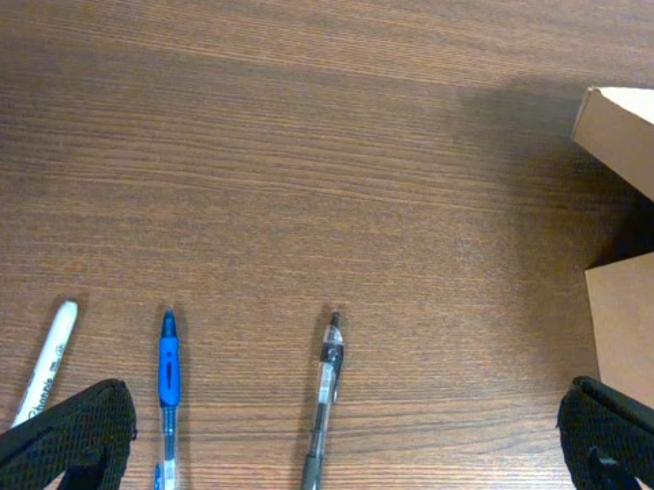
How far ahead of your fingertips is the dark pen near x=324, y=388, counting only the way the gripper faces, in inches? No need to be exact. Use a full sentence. Looking down the gripper's axis, the fingertips are behind the dark pen near x=324, y=388 by 6in.
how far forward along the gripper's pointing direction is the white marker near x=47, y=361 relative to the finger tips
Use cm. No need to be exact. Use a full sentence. The fingertips would draw level with the white marker near x=47, y=361 after a forward move of 13cm.
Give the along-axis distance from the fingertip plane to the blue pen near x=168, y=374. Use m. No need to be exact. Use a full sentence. Along the tool axis, the blue pen near x=168, y=374 sits beyond the tool tip by 0.13m.
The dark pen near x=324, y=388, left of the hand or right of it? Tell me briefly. The dark pen near x=324, y=388 lies to the gripper's left.
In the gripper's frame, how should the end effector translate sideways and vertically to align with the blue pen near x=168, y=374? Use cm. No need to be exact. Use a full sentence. It's 11cm to the left and 11cm down in the gripper's frame.
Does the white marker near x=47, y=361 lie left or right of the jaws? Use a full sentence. To center on the white marker near x=47, y=361, the arm must translate left.
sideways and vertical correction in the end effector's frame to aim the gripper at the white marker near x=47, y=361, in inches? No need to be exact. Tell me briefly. Move 7in to the left and 4in down.
